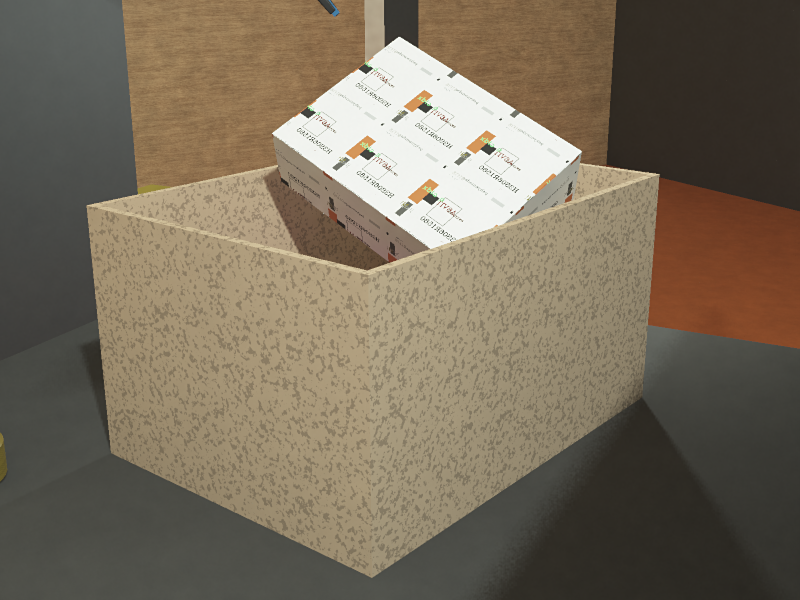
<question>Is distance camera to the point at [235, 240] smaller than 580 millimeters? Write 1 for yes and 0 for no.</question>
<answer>0</answer>
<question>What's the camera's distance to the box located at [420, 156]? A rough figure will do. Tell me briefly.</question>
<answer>Looks like 875 millimeters.</answer>
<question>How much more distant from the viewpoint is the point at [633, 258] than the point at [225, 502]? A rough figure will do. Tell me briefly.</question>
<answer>Looks like 126 millimeters.</answer>
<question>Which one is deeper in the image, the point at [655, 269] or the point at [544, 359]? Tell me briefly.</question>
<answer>Looks like the point at [655, 269].</answer>
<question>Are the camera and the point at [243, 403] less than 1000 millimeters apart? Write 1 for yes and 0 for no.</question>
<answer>1</answer>
